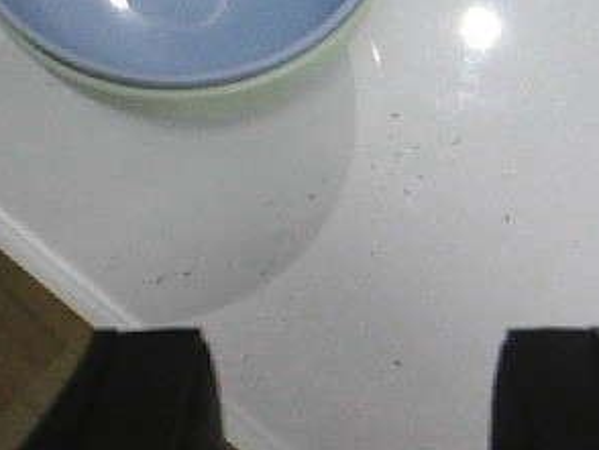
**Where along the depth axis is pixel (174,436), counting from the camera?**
Approx. 9.2 centimeters.

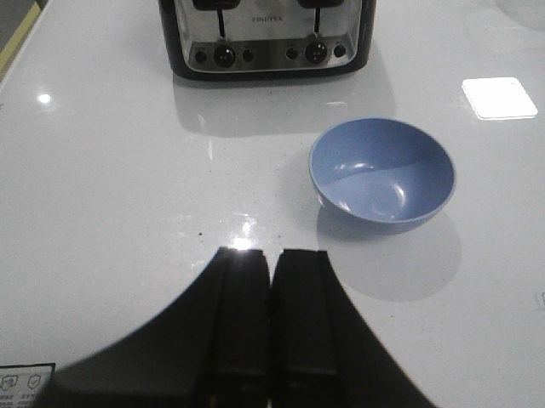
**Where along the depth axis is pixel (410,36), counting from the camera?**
Approx. 62.8 centimeters.

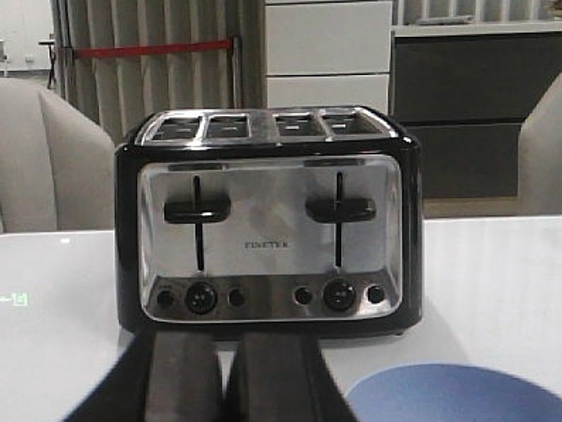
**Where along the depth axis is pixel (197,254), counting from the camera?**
Approx. 57.3 centimeters.

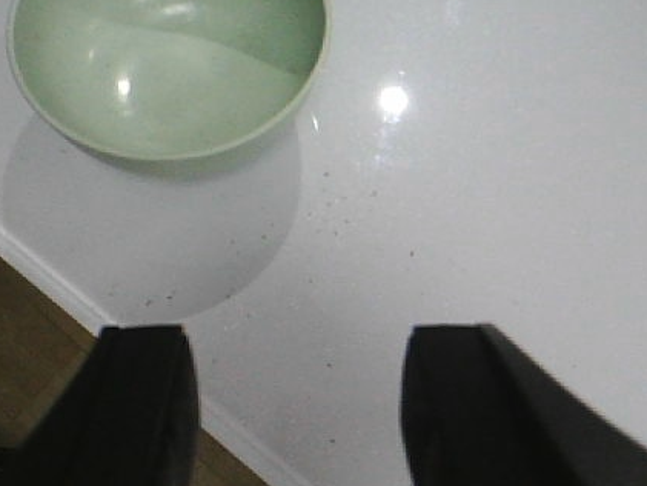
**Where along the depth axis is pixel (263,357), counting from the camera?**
Approx. 31.7 centimeters.

